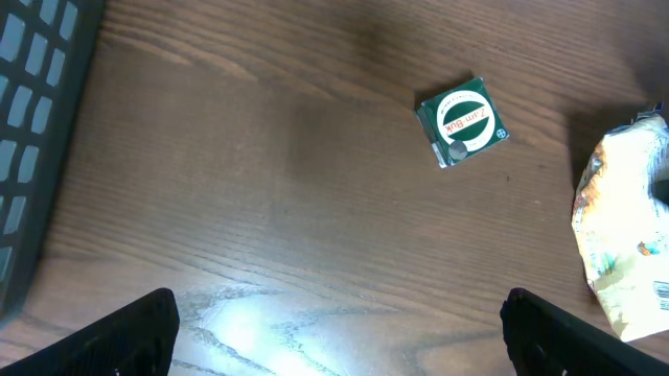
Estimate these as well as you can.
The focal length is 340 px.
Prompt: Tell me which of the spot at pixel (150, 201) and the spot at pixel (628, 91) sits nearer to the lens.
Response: spot at pixel (150, 201)

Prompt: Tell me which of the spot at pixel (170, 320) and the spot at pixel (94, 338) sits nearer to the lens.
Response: spot at pixel (94, 338)

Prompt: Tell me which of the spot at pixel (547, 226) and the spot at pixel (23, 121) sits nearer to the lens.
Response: spot at pixel (23, 121)

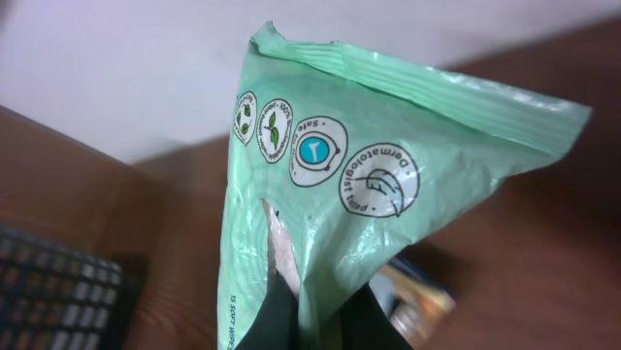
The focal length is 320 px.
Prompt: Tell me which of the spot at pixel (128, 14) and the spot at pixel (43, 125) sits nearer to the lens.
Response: spot at pixel (128, 14)

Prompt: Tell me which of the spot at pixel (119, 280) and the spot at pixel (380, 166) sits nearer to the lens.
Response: spot at pixel (380, 166)

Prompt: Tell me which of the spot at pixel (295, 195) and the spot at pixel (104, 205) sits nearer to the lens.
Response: spot at pixel (295, 195)

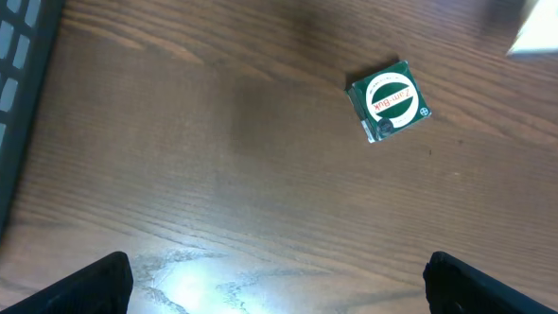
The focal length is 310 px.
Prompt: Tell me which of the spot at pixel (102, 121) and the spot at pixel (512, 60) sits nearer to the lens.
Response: spot at pixel (102, 121)

